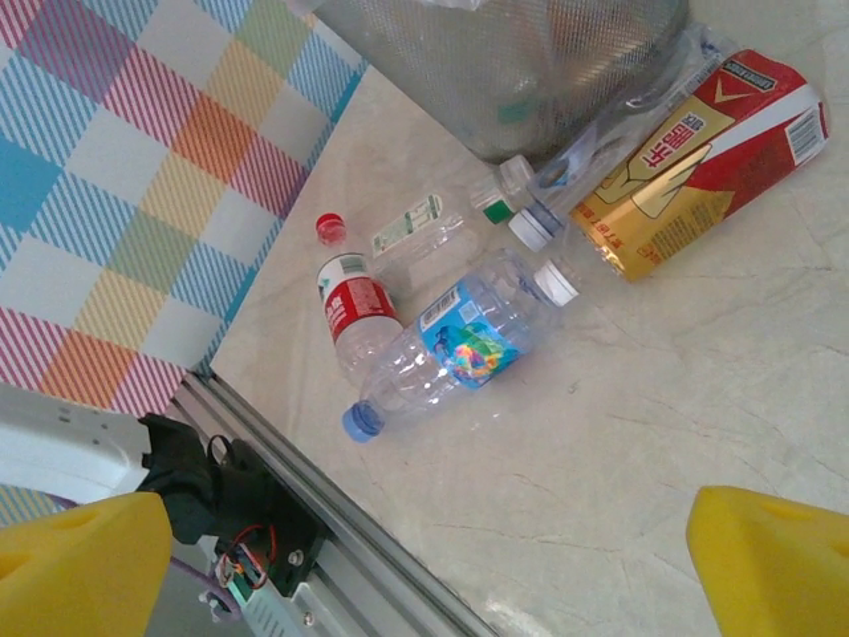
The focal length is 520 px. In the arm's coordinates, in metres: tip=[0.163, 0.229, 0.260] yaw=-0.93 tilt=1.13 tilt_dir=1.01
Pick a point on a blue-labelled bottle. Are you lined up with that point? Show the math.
Blue-labelled bottle: at (463, 337)
Spot straight below the gripper: (731, 591)
Offset right in the image ≈ -0.107 m
Offset up in the image ≈ 0.156 m
Image right, in the arm's axes = (cos(yaw), sin(yaw)) = (cos(-0.93), sin(-0.93)) = (0.598, -0.802)
Image up, in the arm's axes = (-sin(yaw), cos(yaw)) = (0.802, 0.598)
Move = offset right × image right + offset up × image up = -0.107 × (0.598, -0.802) + 0.156 × (0.802, 0.598) = (0.061, 0.179) m
Goal = tip + move = (0.163, 0.229) + (0.061, 0.179) = (0.224, 0.408) m
Distance to move = √(0.061² + 0.179²) = 0.189 m
Lined up (within 0.02 m)? 0.189 ≥ 0.02, so no
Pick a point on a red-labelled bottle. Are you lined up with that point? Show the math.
Red-labelled bottle: at (356, 305)
Spot straight below the gripper: (731, 591)
Offset right in the image ≈ -0.219 m
Offset up in the image ≈ 0.231 m
Image right, in the arm's axes = (cos(yaw), sin(yaw)) = (cos(-0.93), sin(-0.93)) = (0.598, -0.802)
Image up, in the arm's axes = (-sin(yaw), cos(yaw)) = (0.802, 0.598)
Move = offset right × image right + offset up × image up = -0.219 × (0.598, -0.802) + 0.231 × (0.802, 0.598) = (0.054, 0.314) m
Goal = tip + move = (0.163, 0.229) + (0.054, 0.314) = (0.217, 0.543) m
Distance to move = √(0.054² + 0.314²) = 0.319 m
Lined up (within 0.02 m)? 0.319 ≥ 0.02, so no
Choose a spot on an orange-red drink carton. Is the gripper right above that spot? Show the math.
Orange-red drink carton: at (697, 159)
Spot straight below the gripper: (731, 591)
Offset right in the image ≈ 0.058 m (as if seen from straight overhead; perspective puts the point's pixel left of the landing spot)
Offset up in the image ≈ 0.212 m
Image right, in the arm's axes = (cos(yaw), sin(yaw)) = (cos(-0.93), sin(-0.93)) = (0.598, -0.802)
Image up, in the arm's axes = (-sin(yaw), cos(yaw)) = (0.802, 0.598)
Move = offset right × image right + offset up × image up = 0.058 × (0.598, -0.802) + 0.212 × (0.802, 0.598) = (0.205, 0.080) m
Goal = tip + move = (0.163, 0.229) + (0.205, 0.080) = (0.368, 0.309) m
Distance to move = √(0.205² + 0.080²) = 0.220 m
Lined up (within 0.02 m)? 0.220 ≥ 0.02, so no
